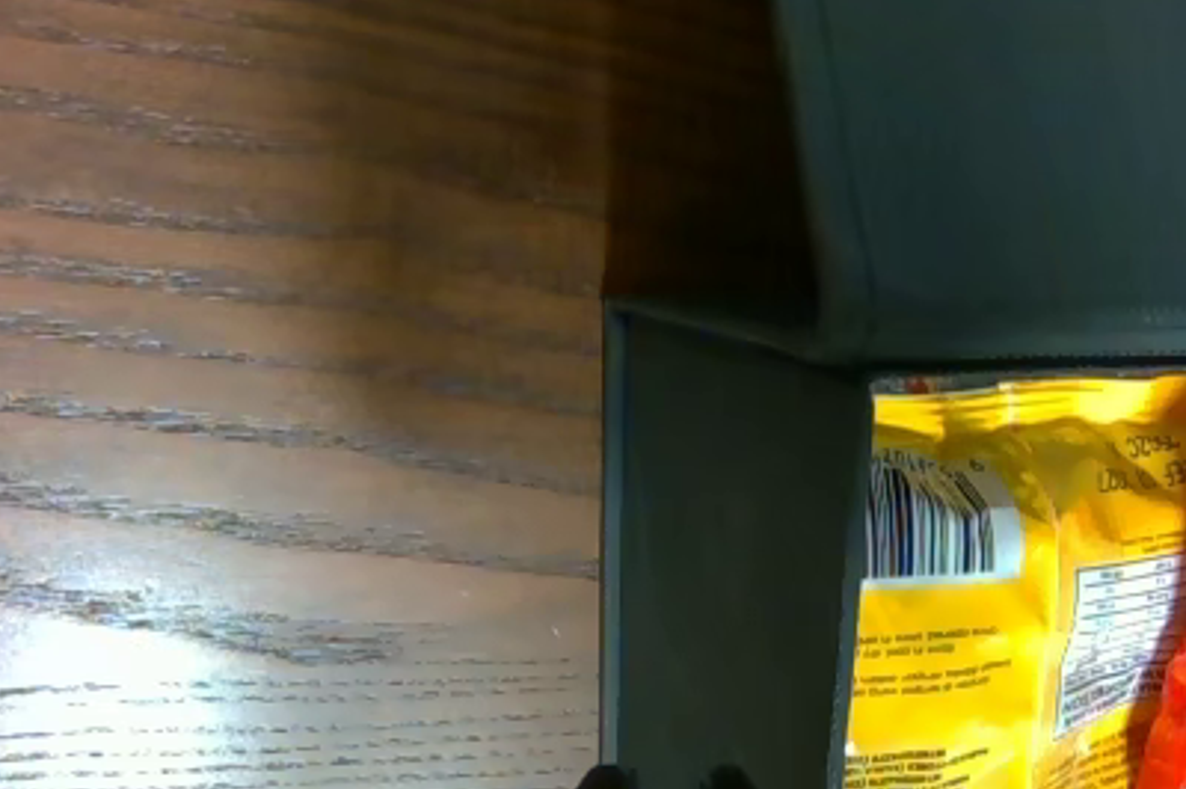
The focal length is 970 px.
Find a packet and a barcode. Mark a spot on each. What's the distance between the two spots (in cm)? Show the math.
Packet: pixel (1051, 520), depth ≈ 14.8 cm
Barcode: pixel (938, 517), depth ≈ 14.1 cm
Difference across the image ≈ 1.9 cm
Depth difference = 14.8 - 14.1 = 0.7 cm
Distance = √(difference across the image² + depth difference²) = √(1.9² + 0.7²) = 2.0 cm
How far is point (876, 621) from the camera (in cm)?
13.9
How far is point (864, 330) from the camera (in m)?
0.085
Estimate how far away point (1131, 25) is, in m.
0.102
